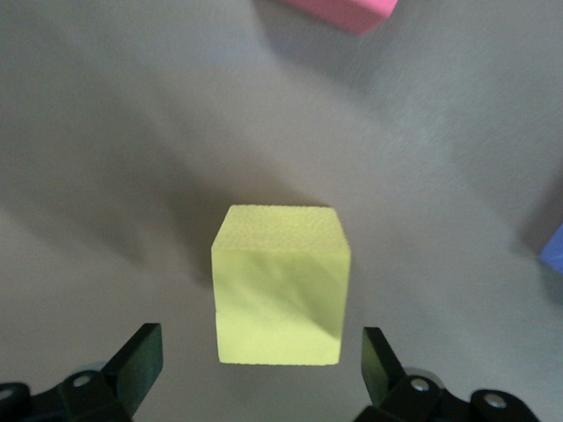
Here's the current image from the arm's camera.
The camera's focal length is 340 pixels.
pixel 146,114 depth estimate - 17.9 centimeters.
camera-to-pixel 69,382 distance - 10.3 centimeters.
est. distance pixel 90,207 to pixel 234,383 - 15.6 centimeters.
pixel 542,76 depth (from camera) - 17.2 centimeters.
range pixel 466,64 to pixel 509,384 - 22.6 centimeters.
